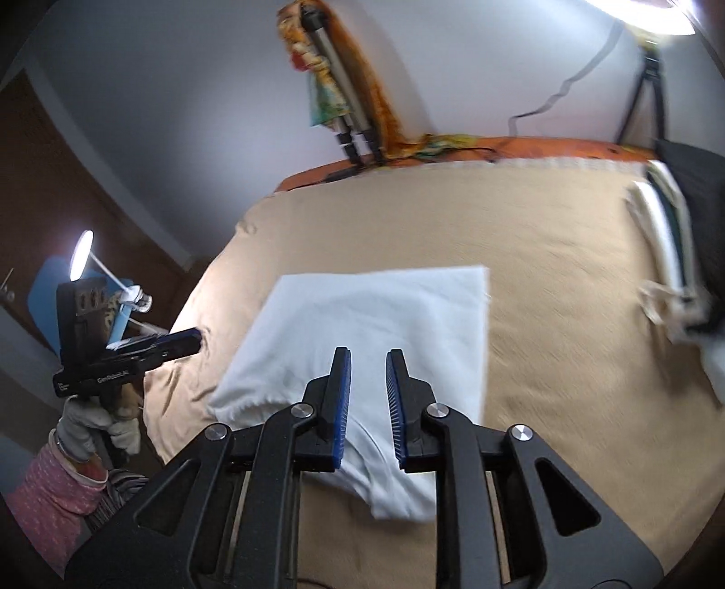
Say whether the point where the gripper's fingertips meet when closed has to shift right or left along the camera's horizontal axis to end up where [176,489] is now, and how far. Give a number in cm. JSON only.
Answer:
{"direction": "left", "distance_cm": 4.8}

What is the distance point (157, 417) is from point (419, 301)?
446 mm

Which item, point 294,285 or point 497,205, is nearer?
point 497,205

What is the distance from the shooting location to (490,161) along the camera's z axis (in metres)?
0.337

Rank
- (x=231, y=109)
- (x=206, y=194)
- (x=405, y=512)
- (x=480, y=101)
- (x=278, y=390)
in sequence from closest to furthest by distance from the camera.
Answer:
1. (x=405, y=512)
2. (x=278, y=390)
3. (x=480, y=101)
4. (x=231, y=109)
5. (x=206, y=194)

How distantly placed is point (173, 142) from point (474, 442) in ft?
3.431

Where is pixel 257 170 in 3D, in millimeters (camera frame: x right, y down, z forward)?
(-298, -337, 674)

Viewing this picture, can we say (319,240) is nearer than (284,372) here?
No

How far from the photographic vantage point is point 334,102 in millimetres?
365

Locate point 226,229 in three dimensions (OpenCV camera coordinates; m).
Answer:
(-0.590, -0.268, 1.051)

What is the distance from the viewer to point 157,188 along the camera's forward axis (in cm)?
95.0

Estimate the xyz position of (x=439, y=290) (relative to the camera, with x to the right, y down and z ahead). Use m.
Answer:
(0.068, -0.002, 0.244)

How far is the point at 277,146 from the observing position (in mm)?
578

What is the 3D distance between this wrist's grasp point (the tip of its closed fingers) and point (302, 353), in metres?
0.155

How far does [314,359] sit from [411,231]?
0.181 m

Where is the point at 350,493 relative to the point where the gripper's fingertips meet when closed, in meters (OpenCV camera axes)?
(-0.012, 0.122, 0.046)

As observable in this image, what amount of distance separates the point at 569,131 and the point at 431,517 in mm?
516

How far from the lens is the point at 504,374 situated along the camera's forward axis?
19.1 cm

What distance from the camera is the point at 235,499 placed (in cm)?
5.2

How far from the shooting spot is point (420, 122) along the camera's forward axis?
411mm

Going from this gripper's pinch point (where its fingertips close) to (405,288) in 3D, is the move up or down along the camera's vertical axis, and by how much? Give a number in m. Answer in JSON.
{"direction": "up", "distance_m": 0.039}

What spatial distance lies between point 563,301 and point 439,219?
17.3cm

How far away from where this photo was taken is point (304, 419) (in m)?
0.073

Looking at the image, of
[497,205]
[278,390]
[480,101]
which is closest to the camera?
[278,390]

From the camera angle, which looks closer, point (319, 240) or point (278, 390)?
point (278, 390)

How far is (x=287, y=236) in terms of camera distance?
432mm

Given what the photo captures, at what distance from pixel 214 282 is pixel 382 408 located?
1.358 feet
